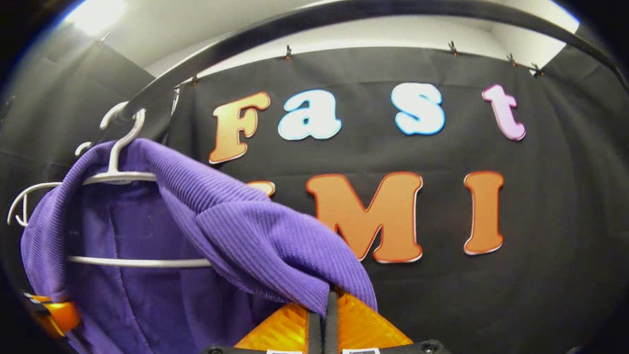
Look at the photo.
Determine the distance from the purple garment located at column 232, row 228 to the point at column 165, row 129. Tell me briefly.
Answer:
approx 1.250 m
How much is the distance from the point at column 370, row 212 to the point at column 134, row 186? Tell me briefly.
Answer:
Around 0.629 m.
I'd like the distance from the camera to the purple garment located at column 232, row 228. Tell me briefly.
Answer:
Approximately 0.108 m.
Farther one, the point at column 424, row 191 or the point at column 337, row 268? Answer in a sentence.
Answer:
I think the point at column 424, row 191.
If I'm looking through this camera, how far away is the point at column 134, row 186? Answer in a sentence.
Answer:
I'd say 0.182 m.
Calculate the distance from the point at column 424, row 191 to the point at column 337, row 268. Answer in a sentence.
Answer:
I'd say 0.627 m.
